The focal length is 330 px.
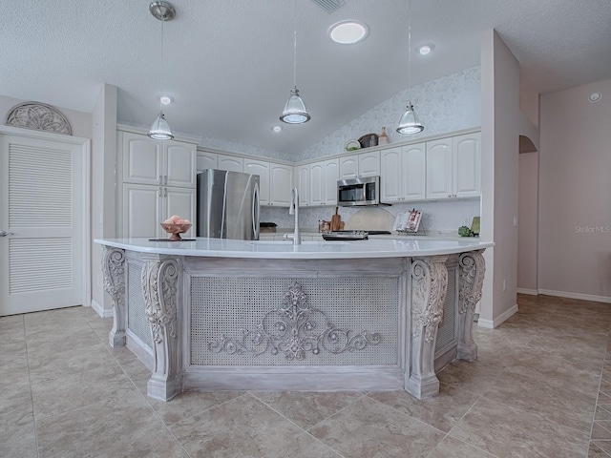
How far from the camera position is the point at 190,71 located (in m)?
3.60

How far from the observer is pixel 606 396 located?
1938 millimetres

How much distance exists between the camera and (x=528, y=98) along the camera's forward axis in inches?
186

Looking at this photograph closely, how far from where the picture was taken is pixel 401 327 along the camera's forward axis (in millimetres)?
1990

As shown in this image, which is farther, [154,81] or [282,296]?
[154,81]

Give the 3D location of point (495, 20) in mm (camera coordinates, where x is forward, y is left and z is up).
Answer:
(3143, -1831, 2005)

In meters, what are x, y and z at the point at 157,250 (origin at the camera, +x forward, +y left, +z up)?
(1.74, 0.79, -0.11)

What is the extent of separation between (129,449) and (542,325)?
3.75 m

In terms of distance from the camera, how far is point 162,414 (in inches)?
68.1

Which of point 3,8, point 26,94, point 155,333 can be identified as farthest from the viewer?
point 26,94

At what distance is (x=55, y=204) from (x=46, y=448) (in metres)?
3.32

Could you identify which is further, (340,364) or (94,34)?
(94,34)

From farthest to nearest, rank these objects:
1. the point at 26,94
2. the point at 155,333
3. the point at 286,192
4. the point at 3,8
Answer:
the point at 286,192, the point at 26,94, the point at 3,8, the point at 155,333

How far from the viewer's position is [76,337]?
117 inches

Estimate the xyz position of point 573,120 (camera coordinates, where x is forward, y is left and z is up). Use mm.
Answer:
(4539, -3717, 1504)

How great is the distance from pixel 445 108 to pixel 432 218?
1477mm

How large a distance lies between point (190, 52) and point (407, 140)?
2964 millimetres

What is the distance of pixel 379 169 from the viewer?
15.6 feet

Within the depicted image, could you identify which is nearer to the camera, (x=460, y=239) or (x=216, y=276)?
(x=216, y=276)

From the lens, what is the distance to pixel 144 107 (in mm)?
4125

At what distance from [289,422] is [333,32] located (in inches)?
135

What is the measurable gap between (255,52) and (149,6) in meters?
1.09

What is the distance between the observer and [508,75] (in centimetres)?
355
